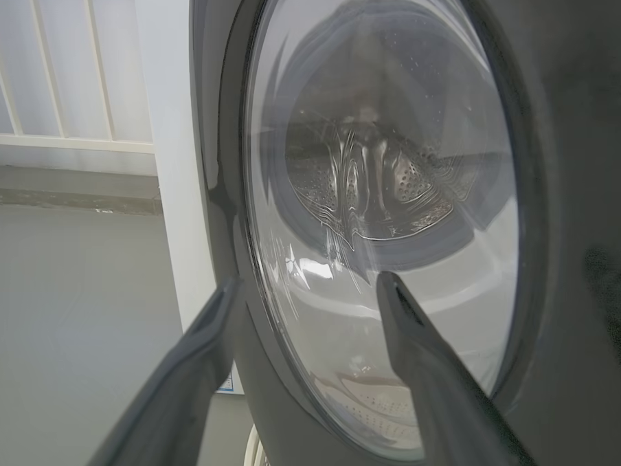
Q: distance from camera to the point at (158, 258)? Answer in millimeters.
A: 950 millimeters.
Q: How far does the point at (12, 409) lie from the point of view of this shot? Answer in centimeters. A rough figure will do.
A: 54 centimeters.
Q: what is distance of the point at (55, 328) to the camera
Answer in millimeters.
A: 703 millimeters.
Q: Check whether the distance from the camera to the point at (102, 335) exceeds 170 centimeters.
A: No.
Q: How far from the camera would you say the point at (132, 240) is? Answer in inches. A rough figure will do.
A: 40 inches.
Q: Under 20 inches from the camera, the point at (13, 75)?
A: No.
